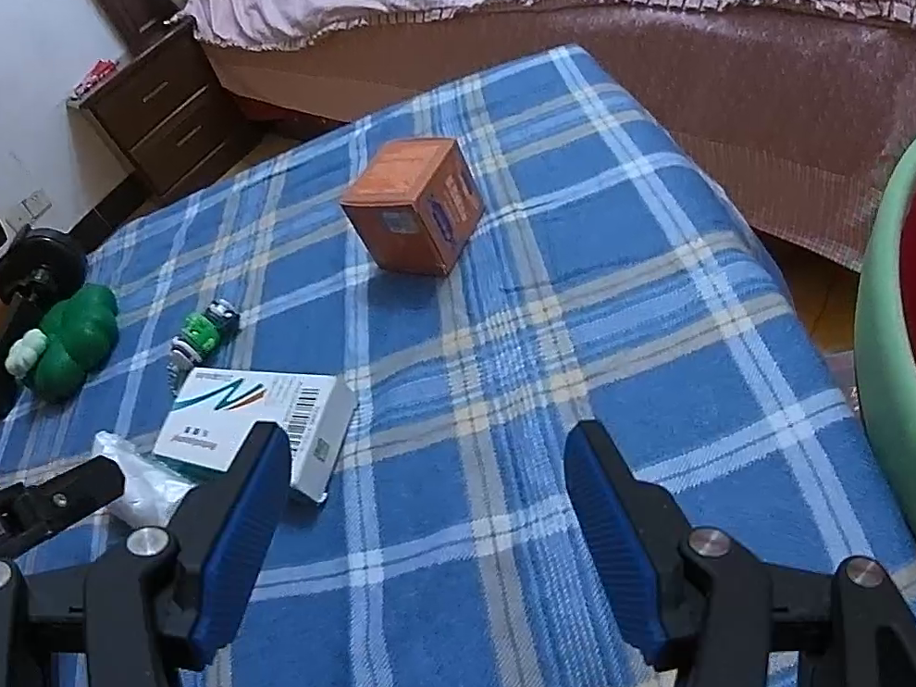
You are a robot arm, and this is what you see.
The physical width of the orange box comes out to 2.3 in.
Along the camera's viewing axis, the orange box is 9.4 in out.
